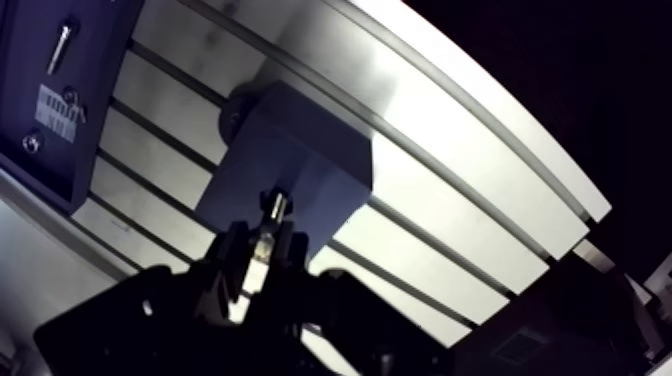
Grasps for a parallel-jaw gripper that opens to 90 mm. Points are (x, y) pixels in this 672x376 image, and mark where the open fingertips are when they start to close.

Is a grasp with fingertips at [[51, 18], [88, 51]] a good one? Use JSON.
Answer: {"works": true}

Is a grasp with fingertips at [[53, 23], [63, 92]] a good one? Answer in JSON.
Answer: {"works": false, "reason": "slips"}

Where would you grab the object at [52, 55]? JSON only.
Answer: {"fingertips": [[50, 32], [77, 61]]}

